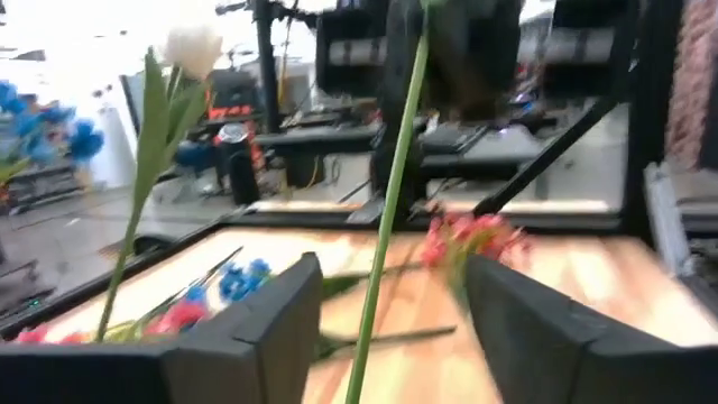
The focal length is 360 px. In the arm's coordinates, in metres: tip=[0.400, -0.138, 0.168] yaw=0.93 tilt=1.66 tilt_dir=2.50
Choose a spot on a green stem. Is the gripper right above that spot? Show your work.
Green stem: pixel (422, 49)
Going straight down, the gripper lands: below the picture
Error right in the picture ~ 0.019 m
Error up in the picture ~ 0.074 m
Picture right, in the arm's axes = (cos(yaw), sin(yaw)) = (cos(0.93), sin(0.93)) = (0.598, 0.802)
Picture up, in the arm's axes = (-sin(yaw), cos(yaw)) = (-0.802, 0.598)
Move = error right * picture right + error up * picture up = 0.019 * (0.598, 0.802) + 0.074 * (-0.802, 0.598) = (-0.048, 0.059) m
Target = tip + move = (0.400, -0.138) + (-0.048, 0.059) = (0.352, -0.079) m
Length of the move = sqrt((-0.048)**2 + 0.059**2) = 0.076 m
Lined up (within 0.02 m)? 0.076 >= 0.02, so no
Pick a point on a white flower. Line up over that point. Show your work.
White flower: pixel (193, 46)
Going straight down, the gripper lands: below the picture
Error right in the picture ~ -0.102 m
Error up in the picture ~ 0.116 m
Picture right, in the arm's axes = (cos(yaw), sin(yaw)) = (cos(0.93), sin(0.93)) = (0.598, 0.802)
Picture up, in the arm's axes = (-sin(yaw), cos(yaw)) = (-0.802, 0.598)
Move = error right * picture right + error up * picture up = -0.102 * (0.598, 0.802) + 0.116 * (-0.802, 0.598) = (-0.154, -0.012) m
Target = tip + move = (0.400, -0.138) + (-0.154, -0.012) = (0.246, -0.150) m
Length of the move = sqrt((-0.154)**2 + (-0.012)**2) = 0.154 m
Lined up before the move (within 0.02 m)? 0.154 >= 0.02, so no
